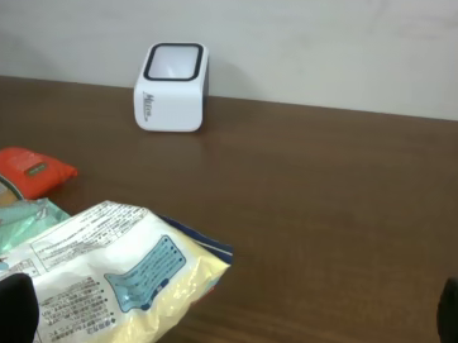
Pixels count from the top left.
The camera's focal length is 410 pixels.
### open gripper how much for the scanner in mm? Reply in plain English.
I'd put it at 94 millimeters.

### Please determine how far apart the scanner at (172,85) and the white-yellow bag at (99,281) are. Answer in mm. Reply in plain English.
roughly 309 millimeters

